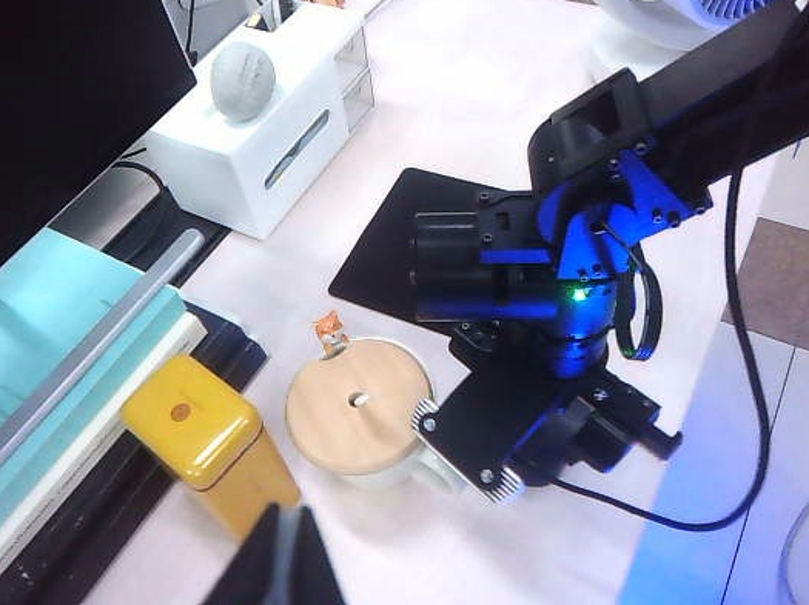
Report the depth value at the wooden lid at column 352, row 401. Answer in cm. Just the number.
48.6
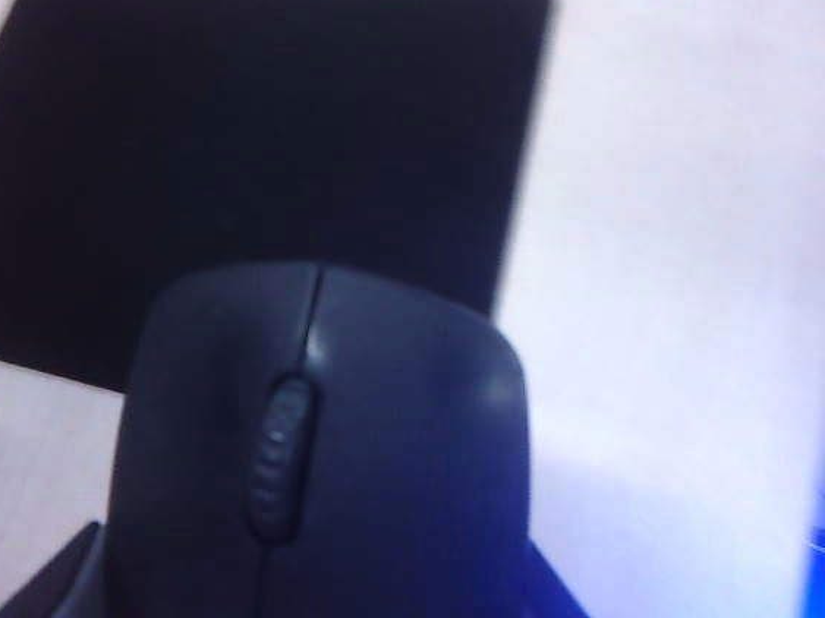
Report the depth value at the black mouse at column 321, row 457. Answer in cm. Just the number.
7.3
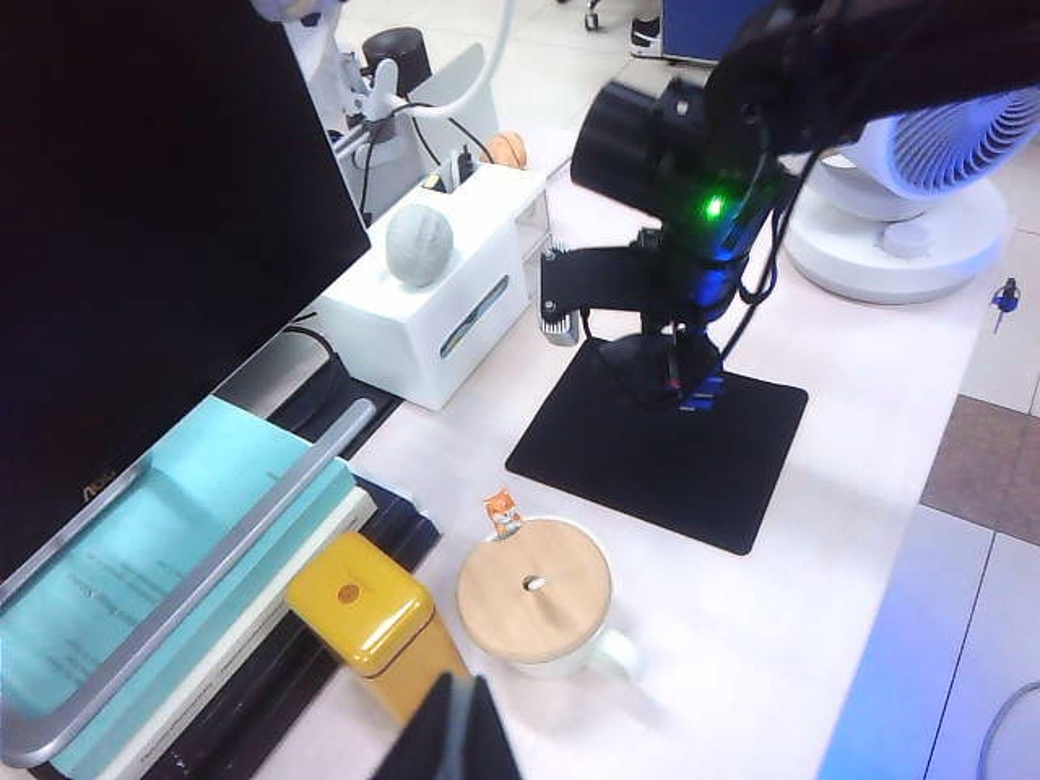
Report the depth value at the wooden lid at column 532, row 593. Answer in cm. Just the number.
48.1
